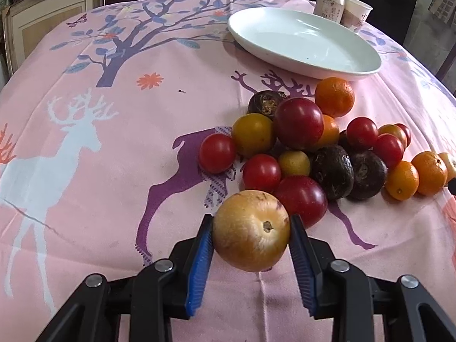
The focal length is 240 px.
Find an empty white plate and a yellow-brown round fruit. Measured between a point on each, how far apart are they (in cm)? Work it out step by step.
Empty white plate: pixel (304, 42), depth ≈ 37.0 cm
Yellow-brown round fruit: pixel (251, 231), depth ≈ 10.2 cm
Gap in the image plane ≈ 25.9 cm
Depth gap = 37.0 − 10.2 = 26.8 cm
Distance = √(gap in the image plane² + depth gap²) = √(25.9² + 26.8²) = 37.3 cm
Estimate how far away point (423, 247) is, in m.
0.162
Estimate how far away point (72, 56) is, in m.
0.276
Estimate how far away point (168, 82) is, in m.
0.251
